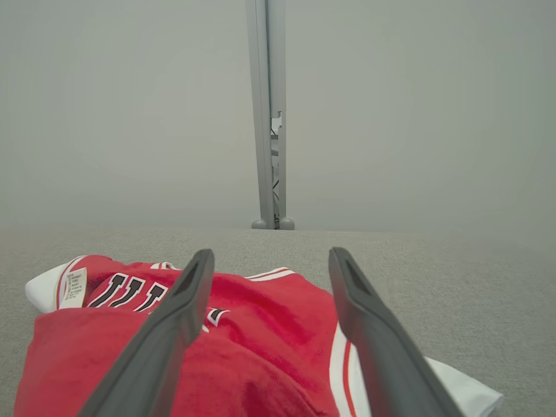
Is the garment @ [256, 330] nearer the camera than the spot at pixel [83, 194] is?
Yes.
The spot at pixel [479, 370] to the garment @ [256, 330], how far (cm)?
18.4 cm.
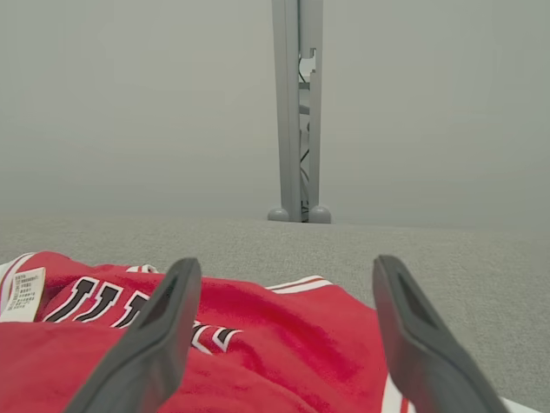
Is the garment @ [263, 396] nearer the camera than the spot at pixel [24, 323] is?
Yes.
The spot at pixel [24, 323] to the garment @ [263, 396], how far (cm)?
14.1 cm.
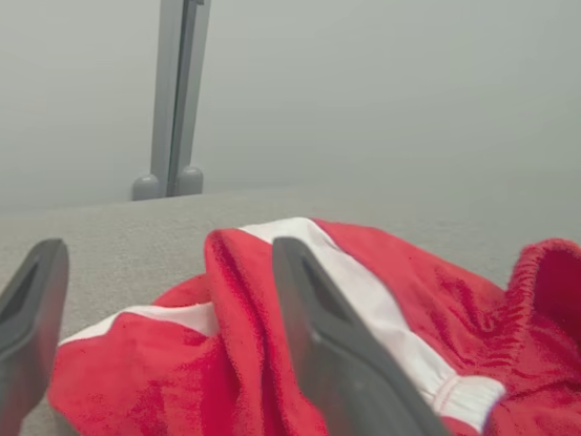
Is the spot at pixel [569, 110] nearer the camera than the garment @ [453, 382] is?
No.
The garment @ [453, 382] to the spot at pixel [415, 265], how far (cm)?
5.0 cm.
